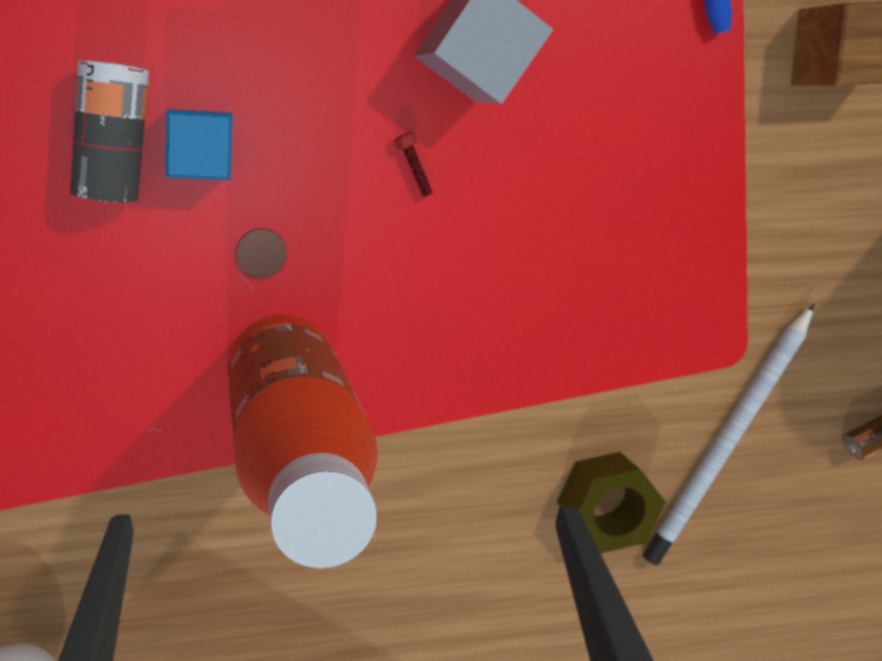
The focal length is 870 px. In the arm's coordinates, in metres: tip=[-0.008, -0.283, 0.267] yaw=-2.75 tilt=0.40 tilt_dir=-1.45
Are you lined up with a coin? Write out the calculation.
Coin: at (261, 252)
Where the gripper would land: (257, 251)
Offset right in the image ~ 0.002 m
Offset up in the image ~ -0.001 m
Image right, in the arm's axes = (cos(yaw), sin(yaw)) = (cos(-2.75), sin(-2.75)) = (-0.924, -0.382)
Image up, in the arm's axes = (-sin(yaw), cos(yaw)) = (0.382, -0.924)
Move = offset right * image right + offset up * image up = 0.002 * (-0.924, -0.382) + (-0.001) * (0.382, -0.924) = (-0.002, 0.000) m
Goal = tip + move = (-0.008, -0.283) + (-0.002, 0.000) = (-0.010, -0.283) m
Length of the move = sqrt((-0.002)**2 + 0.000**2) = 0.002 m
Lined up (within 0.02 m)? 0.002 < 0.02, so yes
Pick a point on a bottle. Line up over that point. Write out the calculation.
Bottle: at (302, 441)
Where the gripper would land: (257, 251)
Offset right in the image ~ 0.005 m
Offset up in the image ~ -0.037 m
Image right, in the arm's axes = (cos(yaw), sin(yaw)) = (cos(-2.75), sin(-2.75)) = (-0.924, -0.382)
Image up, in the arm's axes = (-sin(yaw), cos(yaw)) = (0.382, -0.924)
Move = offset right * image right + offset up * image up = 0.005 * (-0.924, -0.382) + (-0.037) * (0.382, -0.924) = (-0.019, 0.032) m
Goal = tip + move = (-0.008, -0.283) + (-0.019, 0.032) = (-0.027, -0.251) m
Length of the move = sqrt((-0.019)**2 + 0.032**2) = 0.037 m
Lined up to begin with (within 0.02 m)? 0.037 >= 0.02, so no
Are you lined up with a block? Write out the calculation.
Block: at (484, 46)
Where the gripper would land: (257, 251)
Offset right in the image ~ 0.086 m
Offset up in the image ~ 0.079 m
Image right, in the arm's axes = (cos(yaw), sin(yaw)) = (cos(-2.75), sin(-2.75)) = (-0.924, -0.382)
Image up, in the arm's axes = (-sin(yaw), cos(yaw)) = (0.382, -0.924)
Move = offset right * image right + offset up * image up = 0.086 * (-0.924, -0.382) + 0.079 * (0.382, -0.924) = (-0.049, -0.106) m
Goal = tip + move = (-0.008, -0.283) + (-0.049, -0.106) = (-0.057, -0.389) m
Length of the move = sqrt((-0.049)**2 + (-0.106)**2) = 0.117 m
Lined up (within 0.02 m)? 0.117 >= 0.02, so no
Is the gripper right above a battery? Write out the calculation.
Battery: at (108, 131)
Where the gripper would land: (257, 251)
Offset right in the image ~ -0.054 m
Offset up in the image ~ 0.052 m
Image right, in the arm's axes = (cos(yaw), sin(yaw)) = (cos(-2.75), sin(-2.75)) = (-0.924, -0.382)
Image up, in the arm's axes = (-sin(yaw), cos(yaw)) = (0.382, -0.924)
Move = offset right * image right + offset up * image up = -0.054 * (-0.924, -0.382) + 0.052 * (0.382, -0.924) = (0.070, -0.027) m
Goal = tip + move = (-0.008, -0.283) + (0.070, -0.027) = (0.062, -0.310) m
Length of the move = sqrt(0.070**2 + (-0.027)**2) = 0.075 m
Lined up (within 0.02 m)? 0.075 >= 0.02, so no
